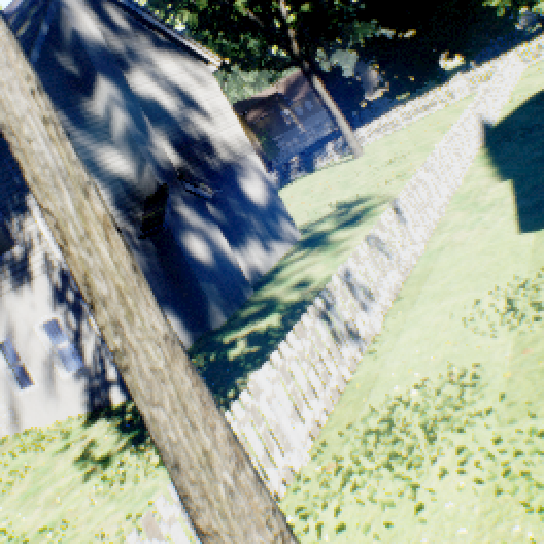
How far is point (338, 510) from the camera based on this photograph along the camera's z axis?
25.4 feet

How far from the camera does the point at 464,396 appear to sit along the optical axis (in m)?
8.62

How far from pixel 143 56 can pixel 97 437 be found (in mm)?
11528

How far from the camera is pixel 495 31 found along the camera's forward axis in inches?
2484

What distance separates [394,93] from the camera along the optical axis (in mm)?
56827

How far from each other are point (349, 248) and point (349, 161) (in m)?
21.3

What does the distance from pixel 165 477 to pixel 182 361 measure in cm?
504

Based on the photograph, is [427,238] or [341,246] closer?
[427,238]

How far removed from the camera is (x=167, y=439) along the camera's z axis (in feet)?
21.0

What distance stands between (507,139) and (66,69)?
1389cm

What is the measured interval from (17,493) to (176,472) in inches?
346

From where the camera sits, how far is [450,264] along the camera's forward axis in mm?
13255

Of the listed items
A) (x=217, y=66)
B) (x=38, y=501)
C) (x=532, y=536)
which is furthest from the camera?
(x=217, y=66)

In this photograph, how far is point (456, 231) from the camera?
49.3ft

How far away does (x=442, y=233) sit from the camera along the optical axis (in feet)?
50.7

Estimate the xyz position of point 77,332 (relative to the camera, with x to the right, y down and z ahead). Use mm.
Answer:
(-4697, 1352, 15830)

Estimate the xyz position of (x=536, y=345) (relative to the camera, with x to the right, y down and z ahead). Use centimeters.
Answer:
(322, 80, 887)

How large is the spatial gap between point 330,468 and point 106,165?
11.0 m

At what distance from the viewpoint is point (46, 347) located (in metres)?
16.4

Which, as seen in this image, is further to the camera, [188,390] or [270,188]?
[270,188]

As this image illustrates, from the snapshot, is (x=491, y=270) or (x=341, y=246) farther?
(x=341, y=246)

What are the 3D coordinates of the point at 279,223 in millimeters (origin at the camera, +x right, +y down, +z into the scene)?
(154, -1819, 23122)

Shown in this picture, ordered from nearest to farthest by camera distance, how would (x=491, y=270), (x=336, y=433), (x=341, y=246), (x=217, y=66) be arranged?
(x=336, y=433)
(x=491, y=270)
(x=341, y=246)
(x=217, y=66)
